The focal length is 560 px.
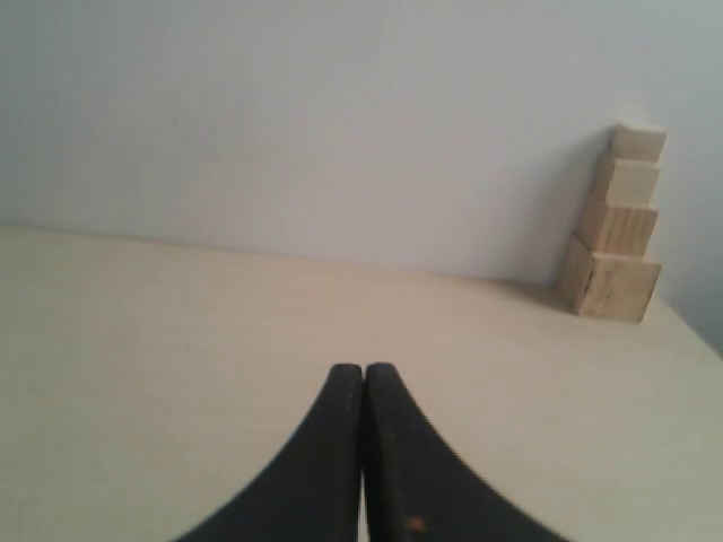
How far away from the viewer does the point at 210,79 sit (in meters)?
0.606

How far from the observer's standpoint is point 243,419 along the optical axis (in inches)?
16.82

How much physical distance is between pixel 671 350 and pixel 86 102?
2.266 feet

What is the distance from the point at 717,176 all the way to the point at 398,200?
0.364 metres

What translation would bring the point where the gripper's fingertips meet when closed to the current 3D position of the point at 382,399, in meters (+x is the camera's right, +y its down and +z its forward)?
(0.002, -0.008, -0.023)

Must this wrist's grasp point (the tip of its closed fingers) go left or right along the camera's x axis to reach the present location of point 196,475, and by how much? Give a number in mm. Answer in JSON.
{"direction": "left", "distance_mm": 110}

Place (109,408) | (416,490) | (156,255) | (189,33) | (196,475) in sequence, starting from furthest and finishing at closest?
(156,255)
(189,33)
(109,408)
(196,475)
(416,490)

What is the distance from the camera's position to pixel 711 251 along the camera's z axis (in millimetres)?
683

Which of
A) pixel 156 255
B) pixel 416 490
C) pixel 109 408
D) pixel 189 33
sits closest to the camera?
pixel 416 490

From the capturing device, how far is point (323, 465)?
0.253 ft

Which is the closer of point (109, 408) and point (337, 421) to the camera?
point (337, 421)

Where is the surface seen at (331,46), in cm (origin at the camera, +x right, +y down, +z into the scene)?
(-2.9, -21.3, 58.9)

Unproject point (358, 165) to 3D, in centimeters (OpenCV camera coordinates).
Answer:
(-0.1, -9.6, 64.4)

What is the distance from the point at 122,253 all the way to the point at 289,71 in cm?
28.4

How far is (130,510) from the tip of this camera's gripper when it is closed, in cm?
29.4

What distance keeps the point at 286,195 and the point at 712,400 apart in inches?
19.02

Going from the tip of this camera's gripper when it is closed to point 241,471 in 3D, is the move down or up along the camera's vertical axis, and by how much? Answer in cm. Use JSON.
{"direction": "down", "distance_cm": 11.8}

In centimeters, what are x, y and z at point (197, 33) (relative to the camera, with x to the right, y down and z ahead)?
(-17.0, -22.5, 58.6)

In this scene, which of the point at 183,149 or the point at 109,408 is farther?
the point at 183,149

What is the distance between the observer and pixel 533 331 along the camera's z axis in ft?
1.971

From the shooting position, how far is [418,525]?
0.206ft

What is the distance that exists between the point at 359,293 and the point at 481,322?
139mm

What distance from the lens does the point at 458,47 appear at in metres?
0.588

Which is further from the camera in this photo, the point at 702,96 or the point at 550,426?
the point at 702,96

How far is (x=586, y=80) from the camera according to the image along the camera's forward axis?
0.599 m

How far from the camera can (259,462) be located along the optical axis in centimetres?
39.1

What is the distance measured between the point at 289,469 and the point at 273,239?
2.032 ft
